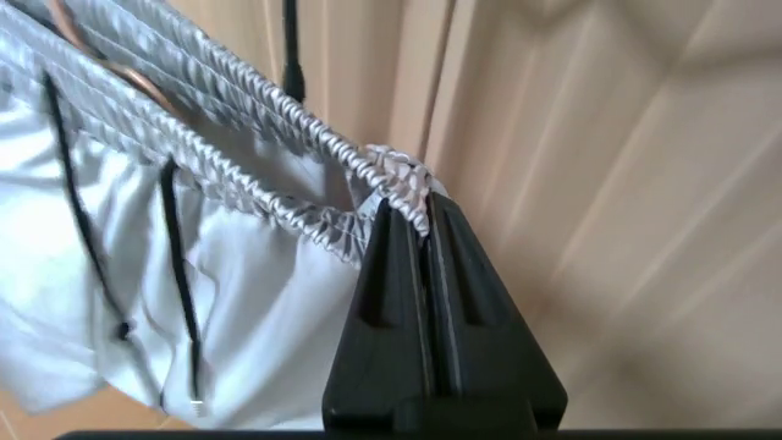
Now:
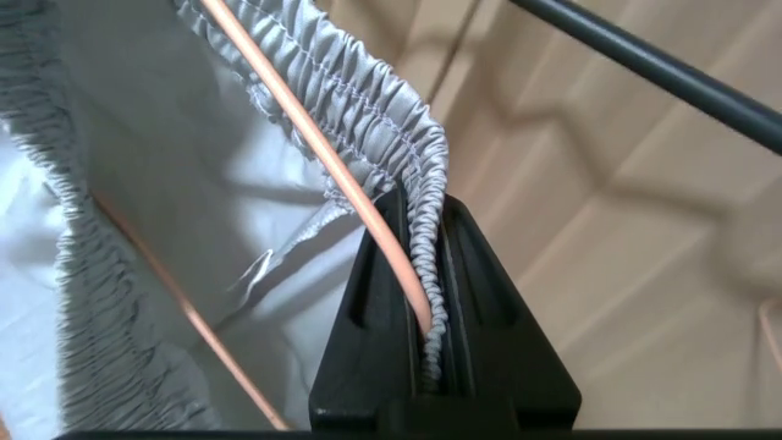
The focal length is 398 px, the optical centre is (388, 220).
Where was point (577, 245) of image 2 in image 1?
[656, 146]
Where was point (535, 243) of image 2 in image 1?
[605, 158]
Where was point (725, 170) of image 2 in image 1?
out of view
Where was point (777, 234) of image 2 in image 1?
out of view
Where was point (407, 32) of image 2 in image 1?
out of view
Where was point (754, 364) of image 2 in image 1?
out of view
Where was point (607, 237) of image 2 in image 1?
[694, 126]
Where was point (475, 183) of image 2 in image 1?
[520, 108]
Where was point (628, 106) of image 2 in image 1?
out of view
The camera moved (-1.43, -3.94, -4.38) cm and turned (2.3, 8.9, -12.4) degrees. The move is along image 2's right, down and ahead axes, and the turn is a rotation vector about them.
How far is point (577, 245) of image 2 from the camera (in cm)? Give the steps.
In image 1: (656, 146)
Lens distortion: small
With the camera's turn undone = (656, 146) rotated by (-2.3, -8.9, 12.4) degrees = (580, 215)
Parallax in y = 215 − 245 = -30 px
Pixels from centre = 215 − 220 = -5 px
Depth = (focal length × move down − pixels from centre × move ahead) ÷ parallax = (398 × (-3.94) − (-5) × (-4.38)) ÷ (-30) = (-1568.12 − 21.9) ÷ (-30) = -1590.02 ÷ (-30) = 53.0 cm
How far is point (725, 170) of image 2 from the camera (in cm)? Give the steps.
In image 1: out of view, so can't triangulate
Depth by eye ≈ 41.3 cm
